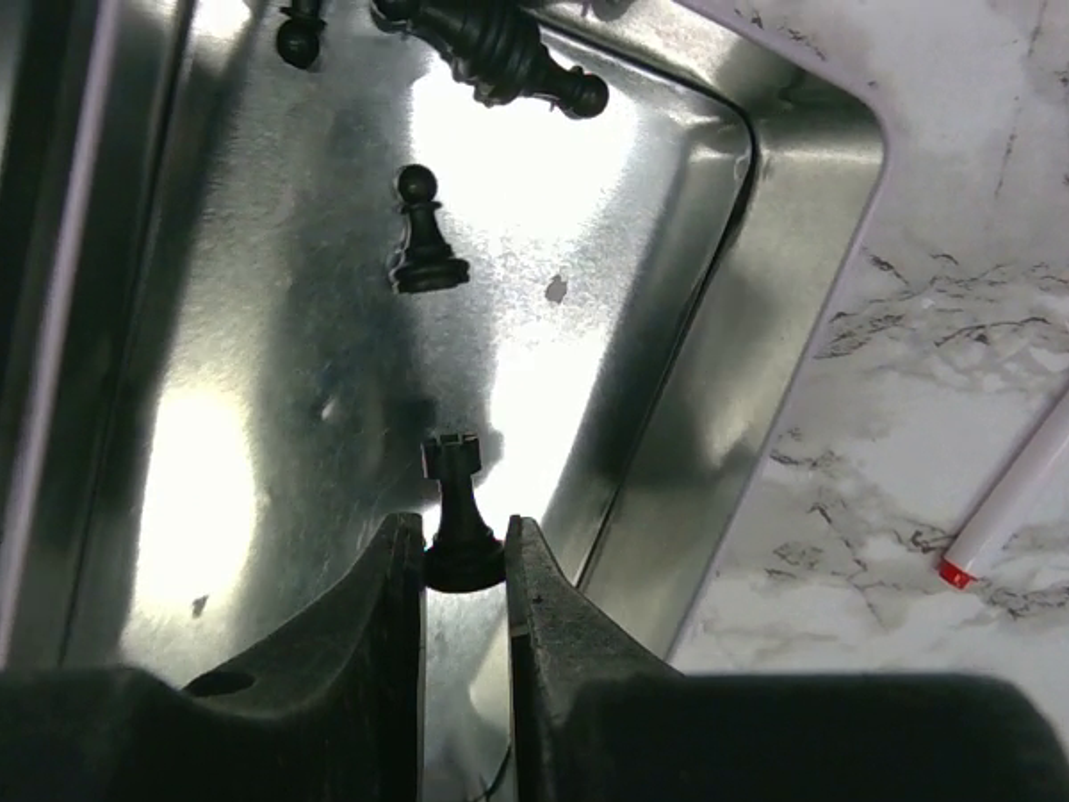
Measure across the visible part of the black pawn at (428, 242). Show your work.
True size ~ 2.3 cm
Endpoints: (428, 170), (428, 291)
Size in pixels = 291 - 170 = 121 px
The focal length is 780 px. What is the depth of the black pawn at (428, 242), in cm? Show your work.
Distance from the camera = focal length * true size / size in pixels = 780 * 2.3 / 121 = 14.8 cm
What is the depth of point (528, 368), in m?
0.172
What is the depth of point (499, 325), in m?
0.168
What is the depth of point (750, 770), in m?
0.031
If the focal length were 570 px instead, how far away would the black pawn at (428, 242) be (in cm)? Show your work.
Distance from the camera = focal length * true size / size in pixels = 570 * 2.3 / 121 = 10.8 cm
